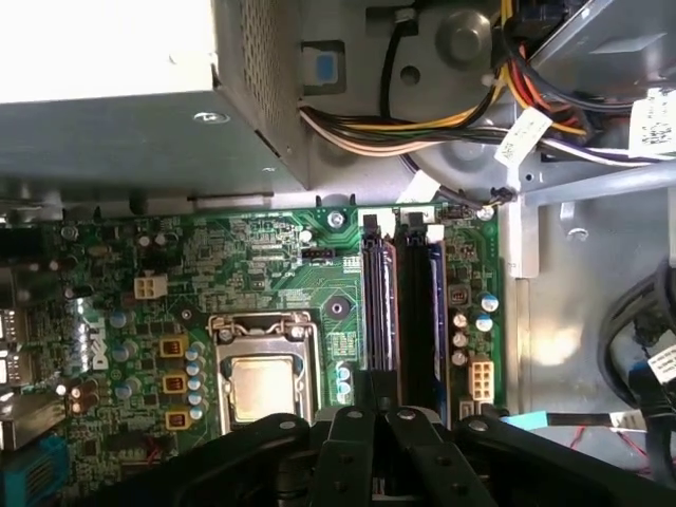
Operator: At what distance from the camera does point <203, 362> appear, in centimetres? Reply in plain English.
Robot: Point <203, 362> appears at a camera distance of 20.5 centimetres.
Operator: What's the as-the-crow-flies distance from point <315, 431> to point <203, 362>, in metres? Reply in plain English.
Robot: Straight-line distance, point <315, 431> to point <203, 362>: 0.109 metres.
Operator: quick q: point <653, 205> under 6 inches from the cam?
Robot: No
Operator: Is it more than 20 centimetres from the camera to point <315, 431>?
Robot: No
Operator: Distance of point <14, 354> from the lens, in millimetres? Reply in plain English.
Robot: From the lens, point <14, 354> is about 205 millimetres away.
